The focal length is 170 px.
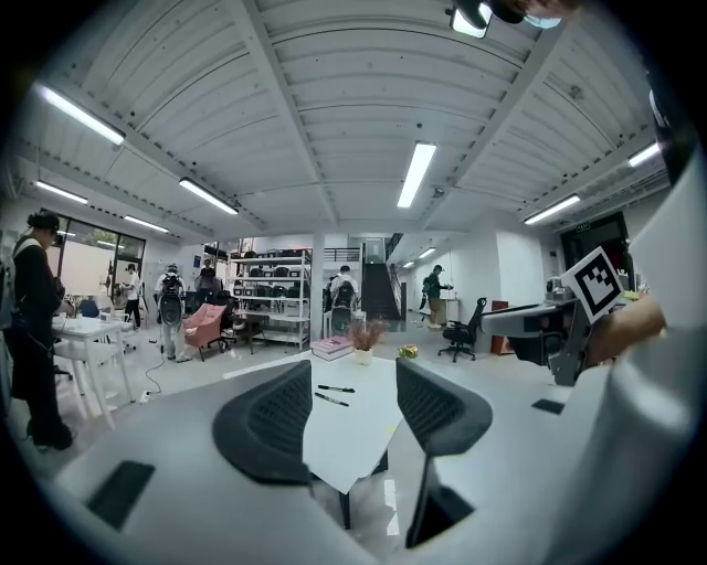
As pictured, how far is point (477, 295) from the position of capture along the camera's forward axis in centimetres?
316.2

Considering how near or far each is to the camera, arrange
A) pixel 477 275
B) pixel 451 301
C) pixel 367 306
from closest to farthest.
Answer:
pixel 477 275
pixel 451 301
pixel 367 306

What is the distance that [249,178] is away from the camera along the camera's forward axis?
81.60 inches

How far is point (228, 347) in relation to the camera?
2.586 metres

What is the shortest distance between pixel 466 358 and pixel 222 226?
6211mm

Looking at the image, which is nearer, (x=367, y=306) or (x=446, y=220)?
(x=446, y=220)

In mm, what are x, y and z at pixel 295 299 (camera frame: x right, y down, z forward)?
(-1136, 346, 3071)

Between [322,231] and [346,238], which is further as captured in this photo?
[346,238]

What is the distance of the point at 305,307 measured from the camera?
349.2 centimetres

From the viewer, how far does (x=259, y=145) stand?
59.30 inches

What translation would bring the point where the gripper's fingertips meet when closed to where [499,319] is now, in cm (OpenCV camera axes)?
(17.6, -0.5, 6.1)

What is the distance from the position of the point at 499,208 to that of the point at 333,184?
3.222 m

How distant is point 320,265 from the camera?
3675 mm

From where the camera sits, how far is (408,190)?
1.893 metres

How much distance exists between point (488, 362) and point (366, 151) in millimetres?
3590

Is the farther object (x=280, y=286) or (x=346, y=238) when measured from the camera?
(x=346, y=238)

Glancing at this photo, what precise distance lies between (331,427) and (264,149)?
2601 millimetres

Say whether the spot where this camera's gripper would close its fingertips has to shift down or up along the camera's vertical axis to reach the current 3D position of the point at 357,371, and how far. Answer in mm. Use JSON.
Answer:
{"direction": "down", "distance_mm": 384}

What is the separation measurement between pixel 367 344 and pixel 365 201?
9.159ft

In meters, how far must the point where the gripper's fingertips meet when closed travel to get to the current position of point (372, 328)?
0.739

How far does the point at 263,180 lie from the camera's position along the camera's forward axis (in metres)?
2.178

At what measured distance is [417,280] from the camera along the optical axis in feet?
17.605

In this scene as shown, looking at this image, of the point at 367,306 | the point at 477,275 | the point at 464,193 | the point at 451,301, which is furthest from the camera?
the point at 367,306

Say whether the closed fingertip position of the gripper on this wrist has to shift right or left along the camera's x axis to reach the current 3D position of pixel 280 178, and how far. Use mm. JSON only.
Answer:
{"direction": "left", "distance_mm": 1148}

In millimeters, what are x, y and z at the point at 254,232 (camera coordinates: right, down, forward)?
(-2542, -1251, 3767)

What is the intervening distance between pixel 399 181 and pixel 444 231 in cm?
193.9

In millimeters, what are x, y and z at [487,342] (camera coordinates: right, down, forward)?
(2478, 1147, 2537)
